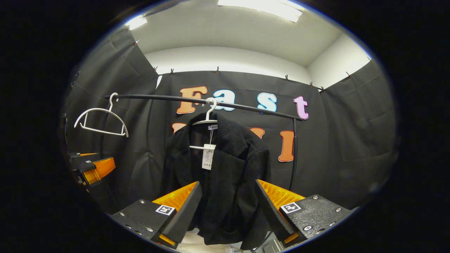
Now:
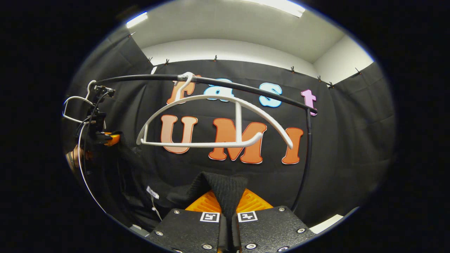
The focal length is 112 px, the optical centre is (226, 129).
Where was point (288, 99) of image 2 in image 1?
[279, 114]
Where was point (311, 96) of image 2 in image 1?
[302, 102]
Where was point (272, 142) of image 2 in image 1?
[270, 143]
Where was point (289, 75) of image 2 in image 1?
[283, 83]
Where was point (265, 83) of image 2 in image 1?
[262, 93]
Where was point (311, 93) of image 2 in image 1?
[303, 99]
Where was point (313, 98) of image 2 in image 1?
[305, 104]
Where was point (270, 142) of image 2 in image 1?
[268, 144]
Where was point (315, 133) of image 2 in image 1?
[306, 135]
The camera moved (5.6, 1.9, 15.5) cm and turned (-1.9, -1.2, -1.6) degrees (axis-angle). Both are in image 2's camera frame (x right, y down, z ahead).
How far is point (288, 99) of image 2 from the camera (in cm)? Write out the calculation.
In image 1: (279, 114)
Lens distortion: too large to triangulate
Depth by eye ≈ 29.8 cm
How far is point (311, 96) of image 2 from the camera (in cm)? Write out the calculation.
In image 1: (302, 102)
Lens distortion: too large to triangulate
Depth by eye ≈ 81.5 cm
